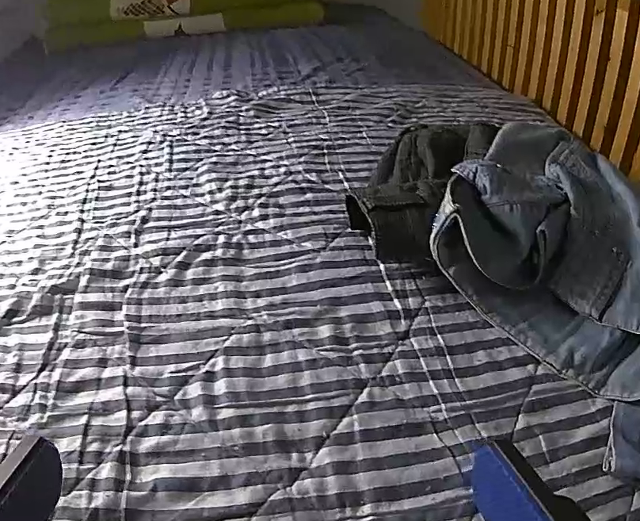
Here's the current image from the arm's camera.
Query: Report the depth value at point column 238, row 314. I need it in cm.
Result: 38 cm
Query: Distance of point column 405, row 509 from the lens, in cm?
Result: 26 cm
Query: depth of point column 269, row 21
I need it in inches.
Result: 48 in
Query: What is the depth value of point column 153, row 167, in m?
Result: 0.58 m
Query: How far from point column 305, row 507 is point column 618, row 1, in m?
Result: 0.77 m
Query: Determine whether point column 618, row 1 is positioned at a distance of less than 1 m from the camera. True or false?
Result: True
